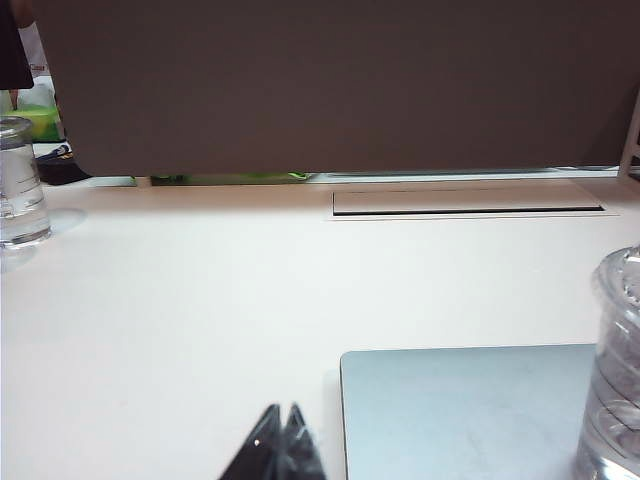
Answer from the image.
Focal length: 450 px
Query: is the spot at 221,266 behind the spot at 57,76 depth-wise
Write 1 for yes and 0 for no.
Result: 0
